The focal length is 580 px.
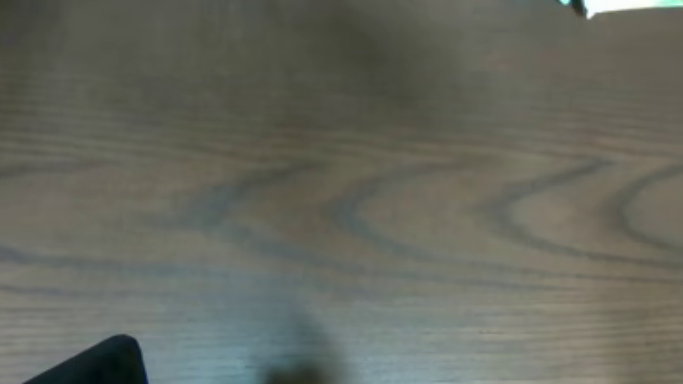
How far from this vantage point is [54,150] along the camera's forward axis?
40.9 centimetres

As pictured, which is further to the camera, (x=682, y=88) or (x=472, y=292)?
(x=682, y=88)

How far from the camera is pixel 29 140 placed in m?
0.410

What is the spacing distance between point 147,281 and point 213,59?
158mm

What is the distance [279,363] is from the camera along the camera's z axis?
39.4 centimetres

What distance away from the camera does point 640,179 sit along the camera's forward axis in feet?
1.397

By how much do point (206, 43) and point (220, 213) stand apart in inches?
4.83

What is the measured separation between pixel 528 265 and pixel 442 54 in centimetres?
17.1

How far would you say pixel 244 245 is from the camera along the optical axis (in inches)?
15.95

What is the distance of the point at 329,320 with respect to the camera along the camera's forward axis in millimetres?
400

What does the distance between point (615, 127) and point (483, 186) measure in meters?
0.121

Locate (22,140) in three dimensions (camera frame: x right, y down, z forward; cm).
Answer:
(-20.7, -3.5, 40.9)

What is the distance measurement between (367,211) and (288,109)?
0.092 metres

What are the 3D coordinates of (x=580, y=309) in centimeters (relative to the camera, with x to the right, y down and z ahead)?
(17.4, 8.6, 40.8)

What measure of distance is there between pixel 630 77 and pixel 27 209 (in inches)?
17.56

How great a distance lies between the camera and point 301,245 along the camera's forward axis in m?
0.407

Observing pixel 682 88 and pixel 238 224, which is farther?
pixel 682 88

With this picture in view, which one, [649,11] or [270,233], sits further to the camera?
[649,11]

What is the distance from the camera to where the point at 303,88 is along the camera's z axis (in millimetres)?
425

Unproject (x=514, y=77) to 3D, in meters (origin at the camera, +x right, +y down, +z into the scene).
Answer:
(0.134, -0.089, 0.434)

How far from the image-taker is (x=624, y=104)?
1.427 ft
